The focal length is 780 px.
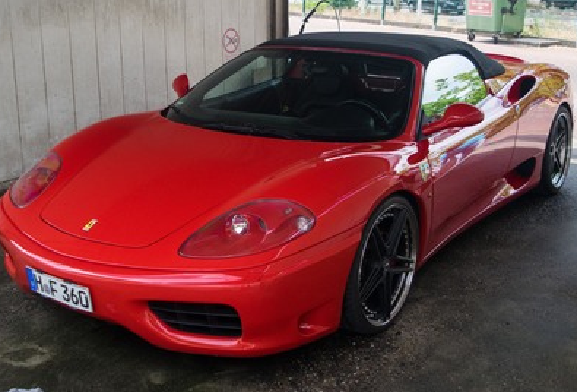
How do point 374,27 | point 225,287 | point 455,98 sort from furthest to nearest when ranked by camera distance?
1. point 374,27
2. point 455,98
3. point 225,287

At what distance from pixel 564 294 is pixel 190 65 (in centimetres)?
415

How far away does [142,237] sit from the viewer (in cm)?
308

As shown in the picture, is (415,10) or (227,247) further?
(415,10)

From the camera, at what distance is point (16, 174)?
5.86 meters

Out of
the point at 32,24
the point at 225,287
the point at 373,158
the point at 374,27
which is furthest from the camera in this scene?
the point at 374,27

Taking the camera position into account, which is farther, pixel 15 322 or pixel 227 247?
pixel 15 322

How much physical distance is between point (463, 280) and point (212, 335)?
1.76 metres

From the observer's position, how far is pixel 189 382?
3190mm

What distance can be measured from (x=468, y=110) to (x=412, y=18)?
2245 centimetres

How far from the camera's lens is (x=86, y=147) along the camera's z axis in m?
3.95

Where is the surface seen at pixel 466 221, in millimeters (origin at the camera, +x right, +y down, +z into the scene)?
(1008, 144, 4426)

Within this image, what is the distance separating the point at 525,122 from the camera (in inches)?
200

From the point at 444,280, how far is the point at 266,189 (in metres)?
1.49

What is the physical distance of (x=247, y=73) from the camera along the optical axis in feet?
14.9

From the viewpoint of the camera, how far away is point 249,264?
9.60 ft

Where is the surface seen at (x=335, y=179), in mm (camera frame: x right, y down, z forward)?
(199, -72, 3325)

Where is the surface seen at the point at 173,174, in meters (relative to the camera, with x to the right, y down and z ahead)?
(-0.52, -0.10, 3.48)

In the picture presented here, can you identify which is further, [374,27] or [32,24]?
[374,27]

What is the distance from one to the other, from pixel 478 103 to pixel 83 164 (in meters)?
2.29

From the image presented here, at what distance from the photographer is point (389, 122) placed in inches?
152

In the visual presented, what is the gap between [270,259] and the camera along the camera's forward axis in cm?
294

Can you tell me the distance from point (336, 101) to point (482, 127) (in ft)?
3.14
